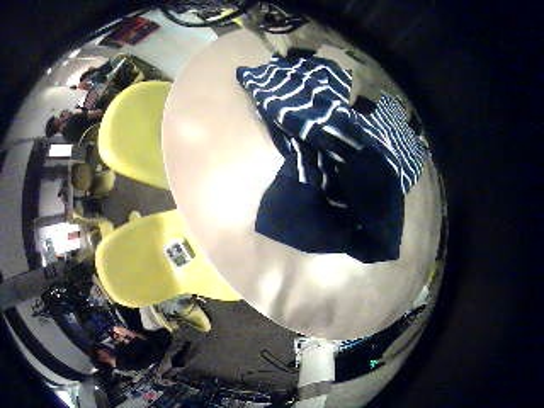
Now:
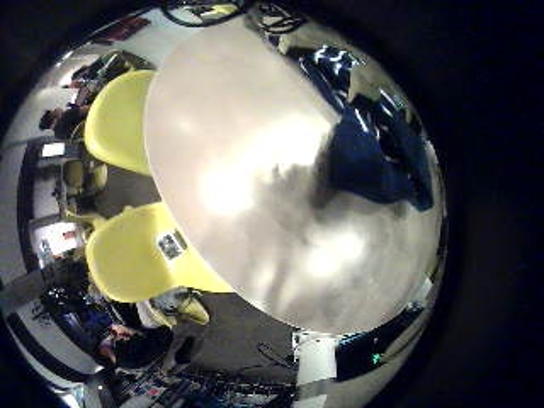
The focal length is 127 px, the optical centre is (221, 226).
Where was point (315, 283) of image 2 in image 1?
[318, 291]
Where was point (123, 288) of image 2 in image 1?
[130, 292]
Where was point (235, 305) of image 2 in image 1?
[240, 313]
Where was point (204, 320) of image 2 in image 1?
[205, 326]
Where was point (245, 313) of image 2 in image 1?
[250, 322]
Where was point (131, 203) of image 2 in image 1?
[138, 209]
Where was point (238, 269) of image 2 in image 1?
[247, 277]
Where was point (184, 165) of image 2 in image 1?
[199, 181]
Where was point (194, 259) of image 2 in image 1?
[203, 267]
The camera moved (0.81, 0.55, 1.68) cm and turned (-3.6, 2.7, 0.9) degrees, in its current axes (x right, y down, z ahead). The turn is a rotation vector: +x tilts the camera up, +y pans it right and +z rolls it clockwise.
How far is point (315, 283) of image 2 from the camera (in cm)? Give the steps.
Same point in image 1: (318, 291)
Lens distortion: too large to triangulate
Depth ≈ 13.2 cm
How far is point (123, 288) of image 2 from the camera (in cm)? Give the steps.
Same point in image 1: (130, 292)
Lens distortion: too large to triangulate
Depth ≈ 46.8 cm
